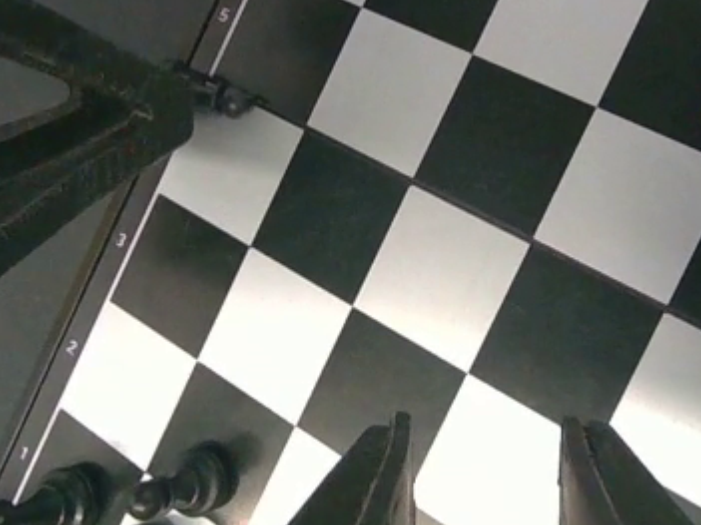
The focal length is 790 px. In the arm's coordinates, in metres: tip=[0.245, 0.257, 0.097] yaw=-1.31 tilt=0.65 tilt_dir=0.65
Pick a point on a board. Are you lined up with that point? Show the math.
Board: pixel (674, 40)
Going straight down, the gripper lands at: (578, 397)
Error right in the image ~ 0.022 m
Error up in the image ~ 0.075 m
Image right, in the arm's axes = (cos(yaw), sin(yaw)) = (cos(-1.31), sin(-1.31)) = (0.258, -0.966)
Image up, in the arm's axes = (-sin(yaw), cos(yaw)) = (0.966, 0.258)
Move = error right * image right + error up * image up = 0.022 * (0.258, -0.966) + 0.075 * (0.966, 0.258) = (0.078, -0.002) m
Target = tip + move = (0.245, 0.257) + (0.078, -0.002) = (0.323, 0.255) m
Length of the move = sqrt(0.078**2 + (-0.002)**2) = 0.078 m
Lined up (within 0.02 m)? 0.078 >= 0.02, so no
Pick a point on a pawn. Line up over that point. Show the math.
Pawn: pixel (202, 486)
Going straight down, the gripper lands at: (578, 397)
Error right in the image ~ -0.089 m
Error up in the image ~ -0.023 m
Image right, in the arm's axes = (cos(yaw), sin(yaw)) = (cos(-1.31), sin(-1.31)) = (0.258, -0.966)
Image up, in the arm's axes = (-sin(yaw), cos(yaw)) = (0.966, 0.258)
Move = error right * image right + error up * image up = -0.089 * (0.258, -0.966) + (-0.023) * (0.966, 0.258) = (-0.045, 0.080) m
Target = tip + move = (0.245, 0.257) + (-0.045, 0.080) = (0.200, 0.337) m
Length of the move = sqrt((-0.045)**2 + 0.080**2) = 0.092 m
Lined up before moving (within 0.02 m)? 0.092 >= 0.02, so no
